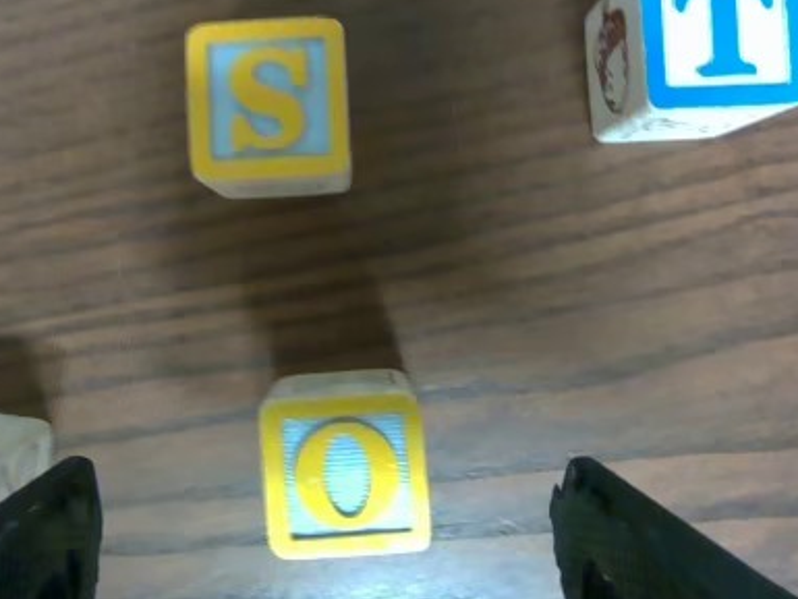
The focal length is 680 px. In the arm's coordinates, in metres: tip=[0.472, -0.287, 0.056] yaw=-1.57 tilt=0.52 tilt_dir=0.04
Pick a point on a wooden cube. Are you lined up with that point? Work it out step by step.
Wooden cube: at (697, 27)
Where the gripper would land: (319, 453)
Offset right in the image ≈ 0.068 m
Offset up in the image ≈ 0.078 m
Image right, in the arm's axes = (cos(yaw), sin(yaw)) = (cos(-1.57), sin(-1.57)) = (0.001, -1.000)
Image up, in the arm's axes = (-sin(yaw), cos(yaw)) = (1.000, 0.001)
Move = offset right * image right + offset up * image up = 0.068 * (0.001, -1.000) + 0.078 * (1.000, 0.001) = (0.078, -0.068) m
Target = tip + move = (0.472, -0.287) + (0.078, -0.068) = (0.550, -0.355) m
Length of the move = sqrt(0.078^2 + (-0.068)^2) = 0.103 m
Lined up (within 0.02 m)? 0.103 >= 0.02, so no
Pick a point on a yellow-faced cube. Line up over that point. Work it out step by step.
Yellow-faced cube: at (268, 100)
Where the gripper would land: (319, 453)
Offset right in the image ≈ -0.010 m
Offset up in the image ≈ 0.065 m
Image right, in the arm's axes = (cos(yaw), sin(yaw)) = (cos(-1.57), sin(-1.57)) = (0.001, -1.000)
Image up, in the arm's axes = (-sin(yaw), cos(yaw)) = (1.000, 0.001)
Move = offset right * image right + offset up * image up = -0.010 * (0.001, -1.000) + 0.065 * (1.000, 0.001) = (0.065, 0.010) m
Target = tip + move = (0.472, -0.287) + (0.065, 0.010) = (0.537, -0.277) m
Length of the move = sqrt(0.065^2 + 0.010^2) = 0.066 m
Lined up to begin with (within 0.02 m)? 0.066 >= 0.02, so no
